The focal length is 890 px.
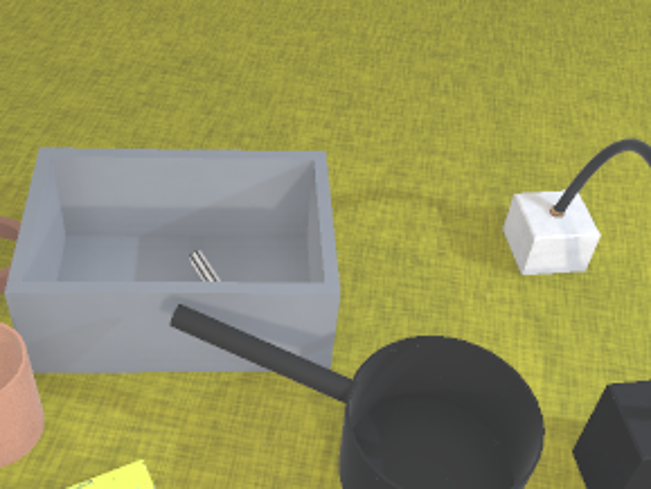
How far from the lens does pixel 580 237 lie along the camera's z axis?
0.975m

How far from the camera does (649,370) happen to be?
0.929 meters

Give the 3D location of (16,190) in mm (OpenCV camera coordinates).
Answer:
(-366, -64, 1042)

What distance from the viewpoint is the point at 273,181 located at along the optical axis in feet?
3.136

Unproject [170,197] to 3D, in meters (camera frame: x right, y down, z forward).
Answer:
(-0.170, -0.052, 0.962)

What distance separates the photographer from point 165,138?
112.8cm

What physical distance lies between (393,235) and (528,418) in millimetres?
315

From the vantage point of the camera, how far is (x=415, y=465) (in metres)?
0.825

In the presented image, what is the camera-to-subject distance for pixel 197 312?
0.781 m

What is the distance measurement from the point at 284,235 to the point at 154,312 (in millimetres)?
244

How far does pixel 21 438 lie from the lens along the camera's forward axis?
0.785 metres

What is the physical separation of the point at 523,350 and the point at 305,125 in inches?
16.80

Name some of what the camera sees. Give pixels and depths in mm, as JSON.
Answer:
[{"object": "pot", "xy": [417, 433], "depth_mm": 849}]

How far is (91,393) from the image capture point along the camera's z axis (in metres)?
0.856
